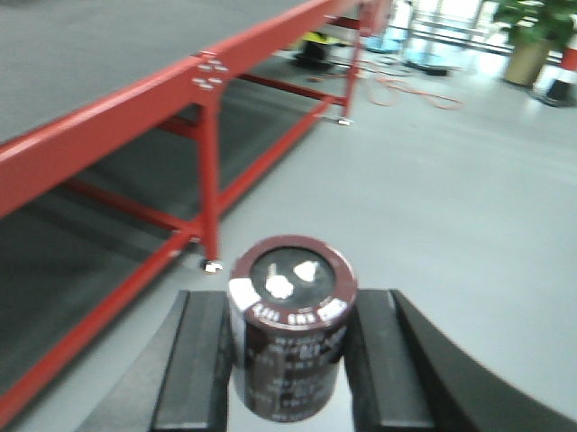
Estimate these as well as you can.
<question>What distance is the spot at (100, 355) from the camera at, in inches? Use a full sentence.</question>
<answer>The camera is separated from the spot at (100, 355) by 51.1 in.</answer>
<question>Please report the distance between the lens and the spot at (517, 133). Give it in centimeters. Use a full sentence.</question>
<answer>The distance between the lens and the spot at (517, 133) is 244.0 cm.</answer>
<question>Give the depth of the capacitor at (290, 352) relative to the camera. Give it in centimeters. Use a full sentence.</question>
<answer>From where the picture was taken, the capacitor at (290, 352) is about 10.9 cm away.</answer>
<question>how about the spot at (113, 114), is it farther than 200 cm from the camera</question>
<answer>no</answer>
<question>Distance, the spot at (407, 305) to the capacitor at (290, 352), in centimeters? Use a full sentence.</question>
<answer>From the spot at (407, 305) to the capacitor at (290, 352) it is 3.3 cm.</answer>
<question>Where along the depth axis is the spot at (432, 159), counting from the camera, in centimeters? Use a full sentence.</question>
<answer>Along the camera's viewing axis, the spot at (432, 159) is 220.5 cm out.</answer>
